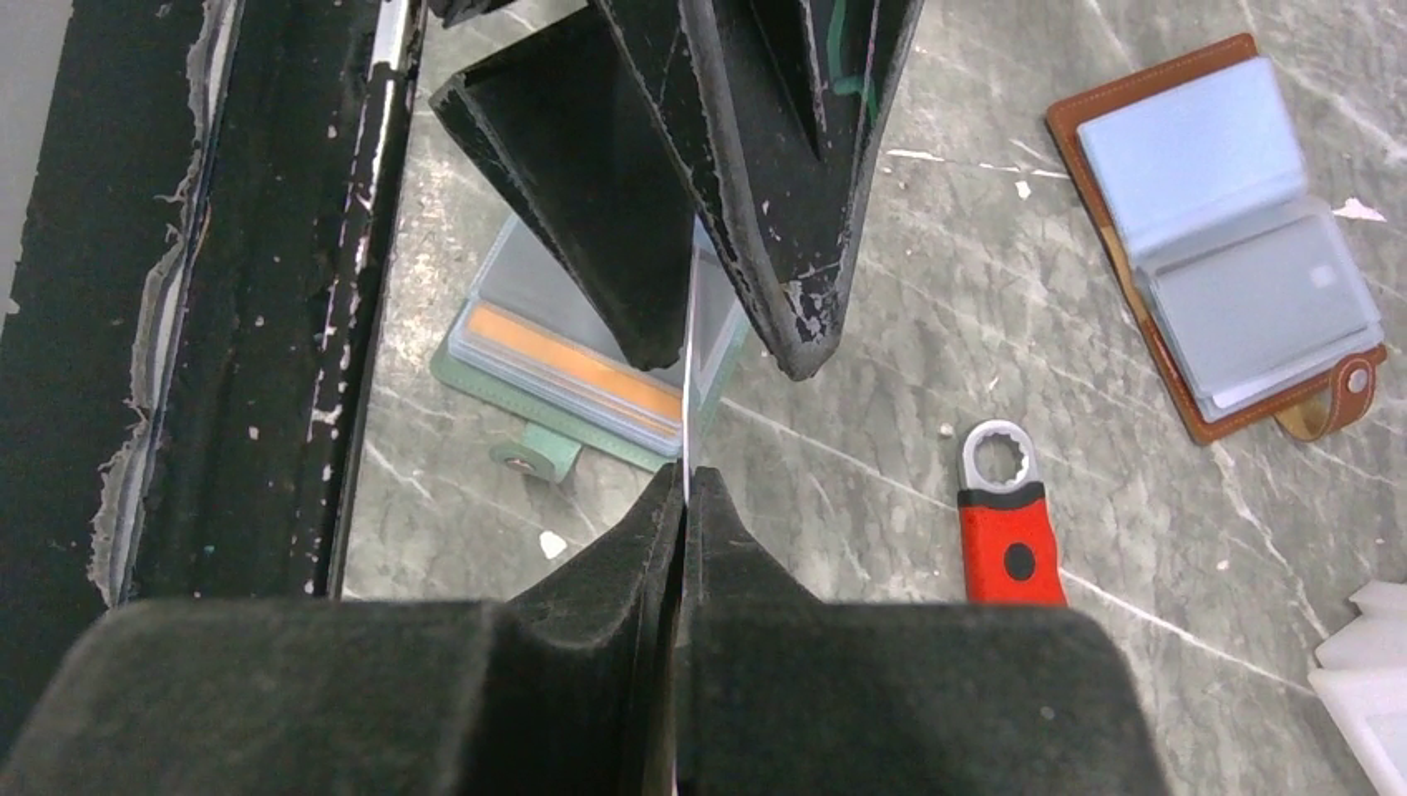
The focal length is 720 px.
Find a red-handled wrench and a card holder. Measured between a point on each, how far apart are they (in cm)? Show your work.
Red-handled wrench: pixel (1009, 539), depth ≈ 27.3 cm
Card holder: pixel (1326, 402), depth ≈ 30.0 cm
Gap across the image ≈ 15.4 cm
Depth gap = 30.0 − 27.3 = 2.7 cm
Distance = √(gap across the image² + depth gap²) = √(15.4² + 2.7²) = 15.6 cm
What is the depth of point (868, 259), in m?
0.296
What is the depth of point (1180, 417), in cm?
30.2
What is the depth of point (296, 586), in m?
0.254
